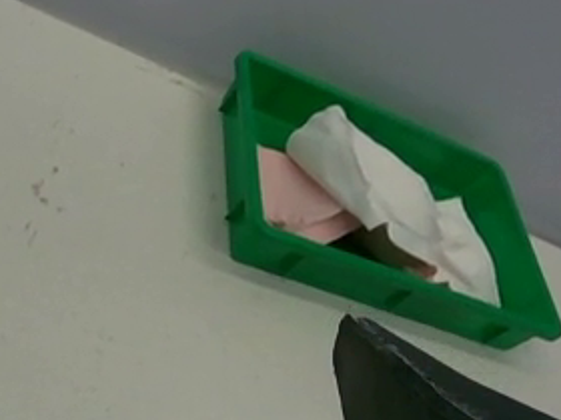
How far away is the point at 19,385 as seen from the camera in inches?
20.19

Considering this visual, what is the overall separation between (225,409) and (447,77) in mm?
485

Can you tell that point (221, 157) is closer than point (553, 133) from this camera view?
Yes

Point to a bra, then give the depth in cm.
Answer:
(367,173), 74.2 cm

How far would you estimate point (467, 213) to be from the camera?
981 mm

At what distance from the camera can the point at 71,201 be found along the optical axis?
0.638 m

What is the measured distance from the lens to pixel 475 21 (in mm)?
856

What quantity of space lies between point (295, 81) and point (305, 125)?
0.061 meters

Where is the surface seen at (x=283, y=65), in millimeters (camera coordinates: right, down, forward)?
(2, -162, 879)

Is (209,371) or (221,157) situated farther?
(221,157)

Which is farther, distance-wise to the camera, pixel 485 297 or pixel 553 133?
pixel 553 133

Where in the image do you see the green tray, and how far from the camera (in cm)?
(387,287), 74.8 cm

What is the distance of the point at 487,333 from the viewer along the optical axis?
828mm

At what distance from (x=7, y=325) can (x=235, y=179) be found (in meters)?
0.268

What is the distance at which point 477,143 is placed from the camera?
984 mm

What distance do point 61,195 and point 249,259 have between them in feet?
0.586

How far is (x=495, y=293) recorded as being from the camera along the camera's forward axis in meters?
0.885

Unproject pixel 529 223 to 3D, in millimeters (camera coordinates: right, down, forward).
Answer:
(325, 17, 1094)

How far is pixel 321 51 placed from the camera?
2.853 feet
